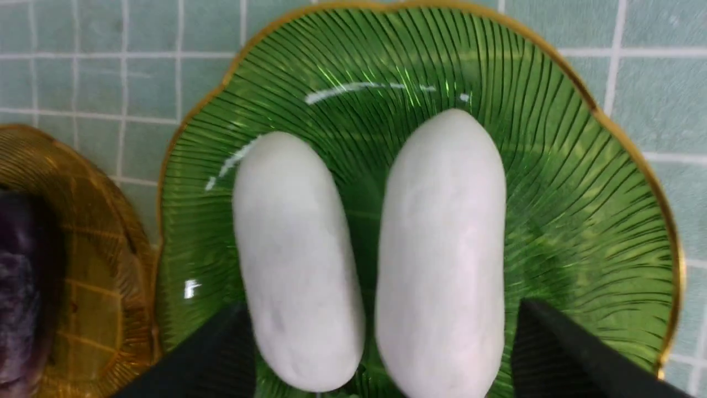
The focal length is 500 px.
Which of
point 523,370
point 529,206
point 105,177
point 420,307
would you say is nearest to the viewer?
point 523,370

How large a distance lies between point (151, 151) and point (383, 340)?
0.205 metres

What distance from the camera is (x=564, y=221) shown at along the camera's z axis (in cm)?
21.0

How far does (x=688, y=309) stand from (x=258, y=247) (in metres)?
0.180

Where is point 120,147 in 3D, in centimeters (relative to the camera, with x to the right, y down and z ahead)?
(-16.0, -4.0, 33.0)

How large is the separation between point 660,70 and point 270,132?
16.8 centimetres

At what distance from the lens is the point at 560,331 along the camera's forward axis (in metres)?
0.096

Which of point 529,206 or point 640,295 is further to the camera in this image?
point 529,206

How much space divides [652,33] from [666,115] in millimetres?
33

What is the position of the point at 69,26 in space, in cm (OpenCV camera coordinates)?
(-20.2, -12.4, 34.4)

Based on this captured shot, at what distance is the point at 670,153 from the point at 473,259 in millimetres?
92

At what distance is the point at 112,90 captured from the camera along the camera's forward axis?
1.082 feet

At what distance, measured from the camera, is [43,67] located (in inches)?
14.10

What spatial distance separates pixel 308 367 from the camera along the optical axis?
22.7cm

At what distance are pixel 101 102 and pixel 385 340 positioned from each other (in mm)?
259

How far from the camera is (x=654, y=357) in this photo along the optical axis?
0.184m

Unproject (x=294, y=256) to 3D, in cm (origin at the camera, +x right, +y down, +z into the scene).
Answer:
(-3.0, 2.1, 21.6)

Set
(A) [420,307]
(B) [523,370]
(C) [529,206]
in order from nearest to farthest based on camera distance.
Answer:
(B) [523,370] < (A) [420,307] < (C) [529,206]

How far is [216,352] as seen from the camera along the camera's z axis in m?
0.095

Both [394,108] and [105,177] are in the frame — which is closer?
[394,108]

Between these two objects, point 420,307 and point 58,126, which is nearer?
point 420,307

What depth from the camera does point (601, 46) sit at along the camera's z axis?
0.205 metres

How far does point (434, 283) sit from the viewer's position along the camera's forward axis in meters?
0.185
